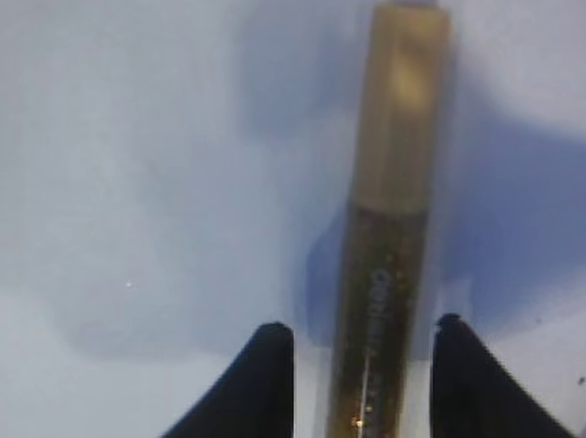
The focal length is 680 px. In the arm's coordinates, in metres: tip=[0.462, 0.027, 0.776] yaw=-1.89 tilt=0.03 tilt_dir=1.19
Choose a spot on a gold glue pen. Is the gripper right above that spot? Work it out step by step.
Gold glue pen: at (386, 282)
Going straight down, the gripper lands at: (364, 363)
Error right in the image ~ 0.003 m
Error up in the image ~ 0.016 m
Image right, in the arm's axes = (cos(yaw), sin(yaw)) = (cos(-1.89), sin(-1.89)) = (-0.314, -0.949)
Image up, in the arm's axes = (-sin(yaw), cos(yaw)) = (0.949, -0.314)
Move = error right * image right + error up * image up = 0.003 * (-0.314, -0.949) + 0.016 * (0.949, -0.314) = (0.014, -0.008) m
Target = tip + move = (0.462, 0.027) + (0.014, -0.008) = (0.476, 0.019) m
Distance to move = sqrt(0.014**2 + (-0.008)**2) = 0.016 m
Lined up (within 0.02 m)? 0.016 < 0.02, so yes
